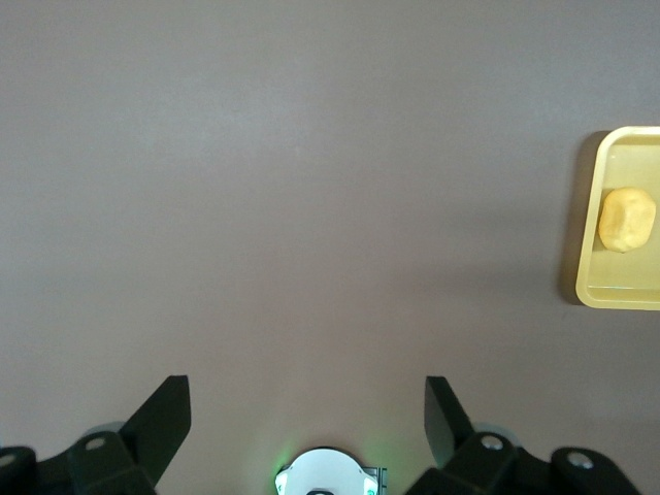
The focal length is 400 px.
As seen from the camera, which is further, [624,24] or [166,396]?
[624,24]

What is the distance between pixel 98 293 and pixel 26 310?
15.0cm

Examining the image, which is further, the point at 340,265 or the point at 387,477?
the point at 387,477

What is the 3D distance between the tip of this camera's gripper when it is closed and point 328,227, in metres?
0.477

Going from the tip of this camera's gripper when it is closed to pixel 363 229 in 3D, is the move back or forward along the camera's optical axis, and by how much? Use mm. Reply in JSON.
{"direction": "forward", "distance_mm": 462}

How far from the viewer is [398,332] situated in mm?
661

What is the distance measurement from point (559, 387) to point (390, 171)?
0.452m

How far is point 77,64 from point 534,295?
0.793m

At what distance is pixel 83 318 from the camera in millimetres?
711

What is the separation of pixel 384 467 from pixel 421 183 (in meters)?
0.515

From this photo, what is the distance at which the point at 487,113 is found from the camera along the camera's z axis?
57.2 cm

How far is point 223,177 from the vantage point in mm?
628

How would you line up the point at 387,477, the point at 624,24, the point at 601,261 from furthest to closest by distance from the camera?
the point at 387,477, the point at 601,261, the point at 624,24

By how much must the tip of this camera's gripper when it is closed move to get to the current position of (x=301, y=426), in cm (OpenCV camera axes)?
(-4.7, 25.4, 55.7)

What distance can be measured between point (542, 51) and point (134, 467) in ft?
2.144

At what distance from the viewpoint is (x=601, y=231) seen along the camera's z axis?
578mm

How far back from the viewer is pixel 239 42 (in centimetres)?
57.8

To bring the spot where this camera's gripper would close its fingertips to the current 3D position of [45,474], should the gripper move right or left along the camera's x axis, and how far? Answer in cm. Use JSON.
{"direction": "left", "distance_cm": 6.2}

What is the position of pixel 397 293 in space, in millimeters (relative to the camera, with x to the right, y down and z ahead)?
(104, 67, 645)

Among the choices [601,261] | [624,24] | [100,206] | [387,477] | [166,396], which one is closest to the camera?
[166,396]

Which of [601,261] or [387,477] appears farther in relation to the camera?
[387,477]

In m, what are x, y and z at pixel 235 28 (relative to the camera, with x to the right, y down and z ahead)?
(-0.141, -0.324, 0.574)

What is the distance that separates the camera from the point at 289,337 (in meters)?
0.681

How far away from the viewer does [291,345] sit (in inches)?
26.95

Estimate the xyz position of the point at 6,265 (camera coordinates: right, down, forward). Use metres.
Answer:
(-0.577, 0.024, 0.700)

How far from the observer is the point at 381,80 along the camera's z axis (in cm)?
57.4

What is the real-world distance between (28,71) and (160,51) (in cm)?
21.8
